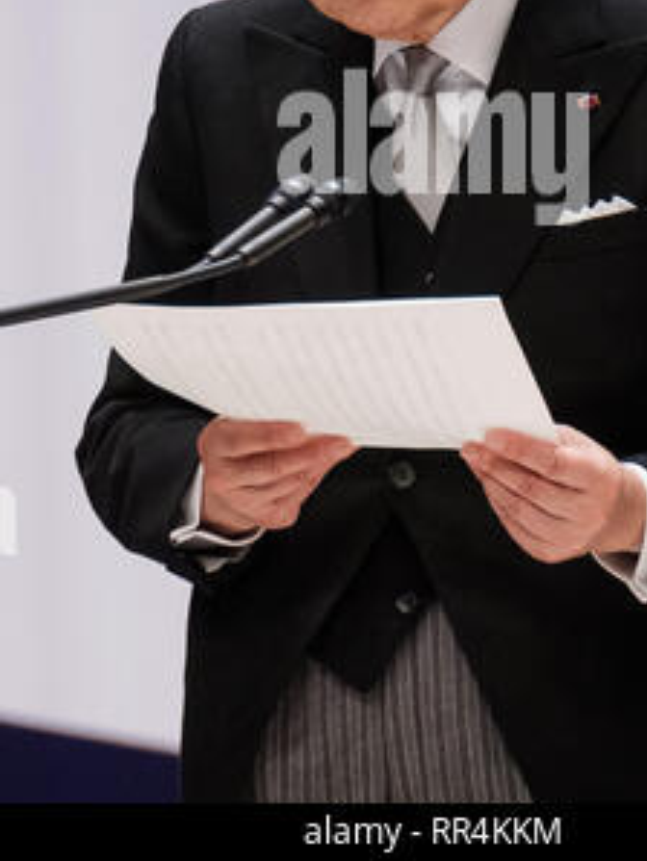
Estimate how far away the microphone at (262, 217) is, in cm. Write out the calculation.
Edges: (219, 260), (309, 178)
Physical size parallel to the image plane ~ 7.2 cm
Apparent size = sqrt((309 - 219)**2 + (260 - 178)**2) = 122 px
Focal length ~ 13480 px
Distance = focal length * physical size / apparent size = 13480 * 7.2 / 122 = 795.5 cm
